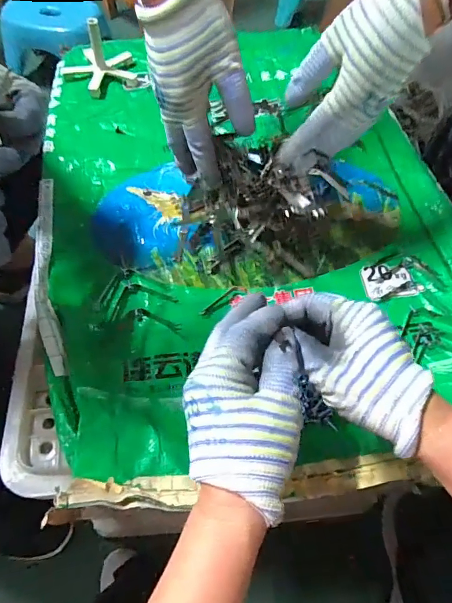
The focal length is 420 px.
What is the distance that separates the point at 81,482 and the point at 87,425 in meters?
0.041

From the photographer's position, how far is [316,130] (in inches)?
14.62

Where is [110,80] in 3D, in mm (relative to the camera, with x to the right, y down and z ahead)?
(-172, -328, 625)

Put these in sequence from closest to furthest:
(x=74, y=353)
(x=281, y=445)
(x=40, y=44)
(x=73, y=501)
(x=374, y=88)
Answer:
(x=281, y=445), (x=73, y=501), (x=374, y=88), (x=74, y=353), (x=40, y=44)

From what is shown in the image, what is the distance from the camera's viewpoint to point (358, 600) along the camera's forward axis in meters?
0.652

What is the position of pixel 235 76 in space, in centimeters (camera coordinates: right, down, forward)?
(0.8, -18.2, 34.2)

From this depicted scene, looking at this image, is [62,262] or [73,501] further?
[62,262]

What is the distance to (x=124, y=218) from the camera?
0.500 m

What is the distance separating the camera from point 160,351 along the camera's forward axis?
41.1cm

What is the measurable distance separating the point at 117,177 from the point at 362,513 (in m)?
0.651

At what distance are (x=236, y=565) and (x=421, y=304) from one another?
1.109ft

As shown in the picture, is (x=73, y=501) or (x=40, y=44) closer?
(x=73, y=501)

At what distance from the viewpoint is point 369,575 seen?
0.664 metres

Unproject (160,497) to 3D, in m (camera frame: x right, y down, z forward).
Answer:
(-0.049, 0.146, 0.312)

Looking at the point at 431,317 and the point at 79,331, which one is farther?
the point at 431,317

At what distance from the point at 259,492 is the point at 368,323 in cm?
12.6

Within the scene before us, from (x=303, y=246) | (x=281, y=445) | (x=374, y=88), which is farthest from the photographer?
(x=303, y=246)

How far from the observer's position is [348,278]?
0.468 m

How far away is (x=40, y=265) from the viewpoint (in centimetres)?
42.8

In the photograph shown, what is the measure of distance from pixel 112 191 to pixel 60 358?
0.775ft

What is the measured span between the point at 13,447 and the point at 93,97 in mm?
488

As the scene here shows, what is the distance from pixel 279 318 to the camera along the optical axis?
0.939ft

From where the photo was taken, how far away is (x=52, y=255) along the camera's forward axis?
445mm
